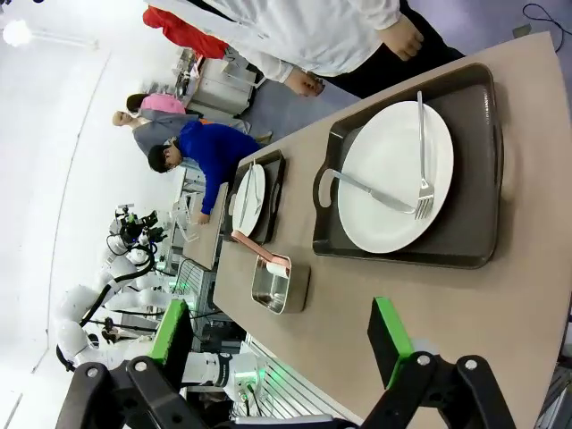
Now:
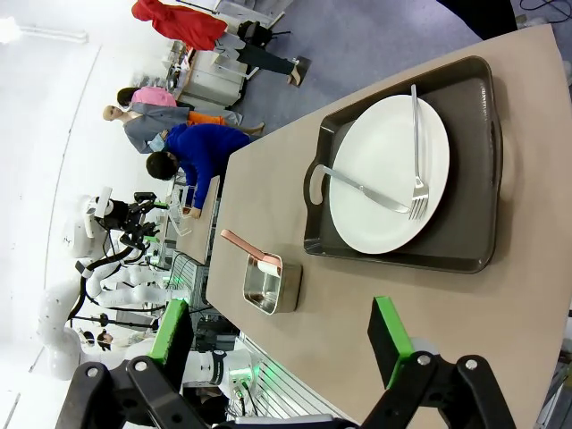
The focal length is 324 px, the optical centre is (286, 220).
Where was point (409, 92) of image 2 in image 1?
[416, 98]
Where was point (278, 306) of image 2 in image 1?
[286, 306]
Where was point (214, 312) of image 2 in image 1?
[219, 317]
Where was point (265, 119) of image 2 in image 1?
[274, 127]
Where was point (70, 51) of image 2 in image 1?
[80, 56]
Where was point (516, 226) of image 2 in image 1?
[516, 224]
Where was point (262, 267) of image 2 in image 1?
[271, 269]
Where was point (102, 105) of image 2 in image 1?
[112, 110]
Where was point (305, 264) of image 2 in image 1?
[313, 265]
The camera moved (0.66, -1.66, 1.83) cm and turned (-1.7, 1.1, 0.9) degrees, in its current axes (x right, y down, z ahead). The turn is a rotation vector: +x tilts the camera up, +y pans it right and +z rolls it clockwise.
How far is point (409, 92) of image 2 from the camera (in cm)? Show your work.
Match in image 1: (416, 98)
Lens distortion: too large to triangulate
Depth by eye ≈ 47.3 cm
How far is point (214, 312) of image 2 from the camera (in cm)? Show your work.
Match in image 1: (219, 317)
Lens distortion: small
Without the rotation = (219, 317) rotated by (1.7, -1.1, -0.9) degrees = (215, 308)
Parallax in y = 308 − 312 = -4 px, too small to triangulate
Depth by eye ≈ 235.2 cm
